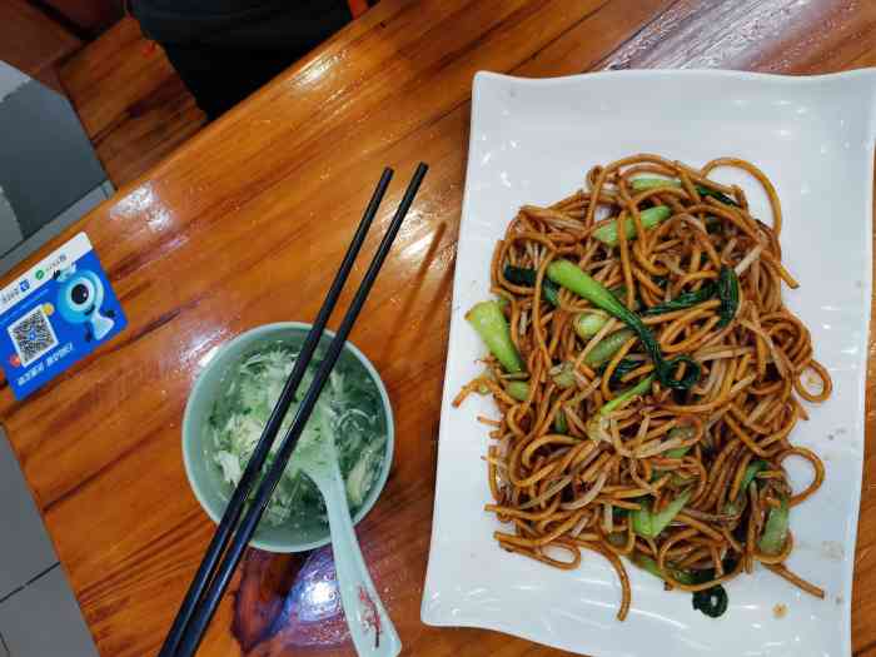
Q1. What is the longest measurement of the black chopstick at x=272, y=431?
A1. 9.4 inches.

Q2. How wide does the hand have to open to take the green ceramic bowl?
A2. 4.0 inches.

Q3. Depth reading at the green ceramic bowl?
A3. 14.6 inches.

